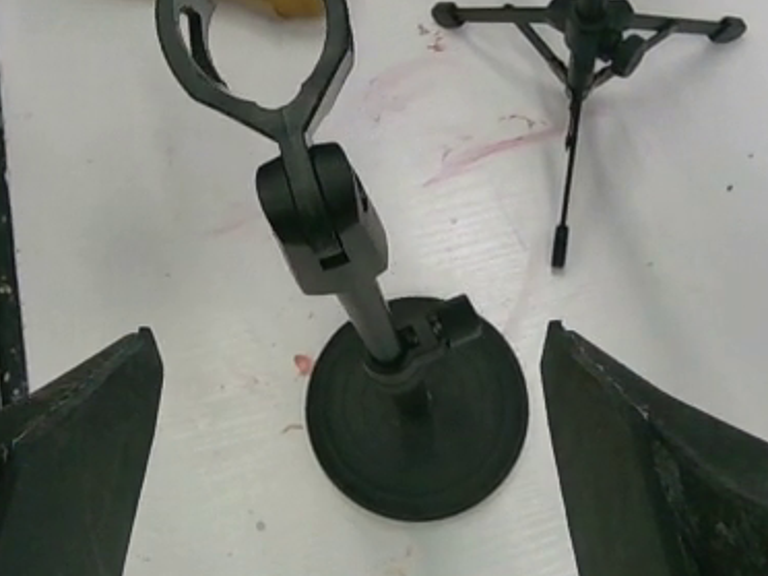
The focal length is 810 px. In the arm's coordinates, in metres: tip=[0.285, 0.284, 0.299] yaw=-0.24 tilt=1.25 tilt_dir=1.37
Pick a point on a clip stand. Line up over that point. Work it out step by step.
Clip stand: at (416, 405)
Spot straight below the gripper: (437, 484)
Error right in the image ~ -0.009 m
Error up in the image ~ 0.037 m
Image right, in the arm's axes = (cos(yaw), sin(yaw)) = (cos(-0.24), sin(-0.24)) = (0.971, -0.238)
Image up, in the arm's axes = (-sin(yaw), cos(yaw)) = (0.238, 0.971)
Move = error right * image right + error up * image up = -0.009 * (0.971, -0.238) + 0.037 * (0.238, 0.971) = (0.000, 0.038) m
Target = tip + move = (0.285, 0.284) + (0.000, 0.038) = (0.285, 0.322) m
Length of the move = sqrt(0.000**2 + 0.038**2) = 0.038 m
Lined up before moving (within 0.02 m)? 0.038 >= 0.02, so no
